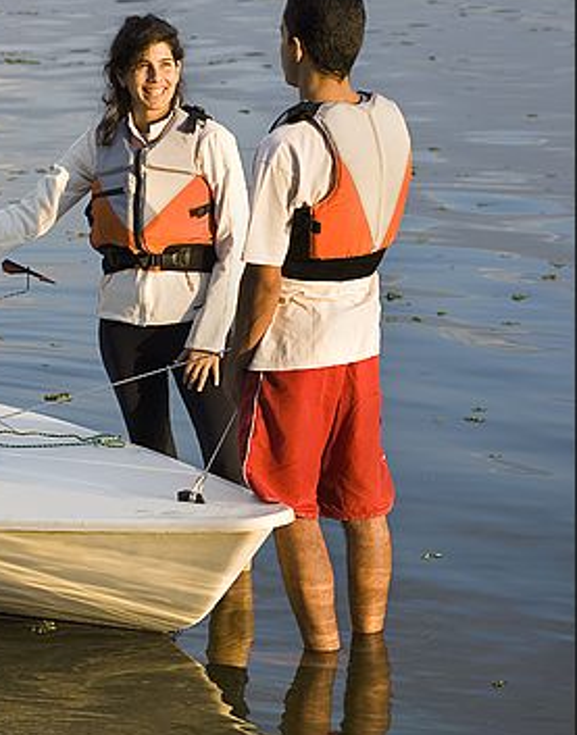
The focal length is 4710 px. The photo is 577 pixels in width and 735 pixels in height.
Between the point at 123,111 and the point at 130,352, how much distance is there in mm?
723

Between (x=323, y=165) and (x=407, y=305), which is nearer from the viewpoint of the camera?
(x=323, y=165)

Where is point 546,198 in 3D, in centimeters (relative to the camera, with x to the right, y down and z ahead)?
(158, -103, 2889)

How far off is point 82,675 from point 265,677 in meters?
0.61

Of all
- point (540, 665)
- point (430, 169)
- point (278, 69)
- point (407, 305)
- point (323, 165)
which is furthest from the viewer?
point (278, 69)

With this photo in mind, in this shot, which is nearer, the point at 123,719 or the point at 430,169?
the point at 123,719

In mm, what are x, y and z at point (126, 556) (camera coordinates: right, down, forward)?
(-477, 557, 13811)

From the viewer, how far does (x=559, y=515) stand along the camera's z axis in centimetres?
1739

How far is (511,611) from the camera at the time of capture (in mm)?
15583

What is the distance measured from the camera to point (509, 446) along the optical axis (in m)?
19.0

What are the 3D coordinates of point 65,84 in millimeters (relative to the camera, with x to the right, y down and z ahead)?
(-1838, -2336, 38813)

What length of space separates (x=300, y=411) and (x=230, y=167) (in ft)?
3.18

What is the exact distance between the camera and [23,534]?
13824 mm

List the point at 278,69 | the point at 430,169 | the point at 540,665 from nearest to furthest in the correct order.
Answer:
1. the point at 540,665
2. the point at 430,169
3. the point at 278,69

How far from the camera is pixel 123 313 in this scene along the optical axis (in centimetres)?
1381

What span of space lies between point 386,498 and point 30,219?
4.62 ft

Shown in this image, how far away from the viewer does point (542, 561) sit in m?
16.5

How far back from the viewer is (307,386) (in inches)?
507

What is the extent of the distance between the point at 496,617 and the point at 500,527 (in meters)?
1.70

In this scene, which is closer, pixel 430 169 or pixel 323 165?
pixel 323 165

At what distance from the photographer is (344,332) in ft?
42.2

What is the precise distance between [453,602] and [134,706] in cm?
229

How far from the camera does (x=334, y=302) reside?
504 inches
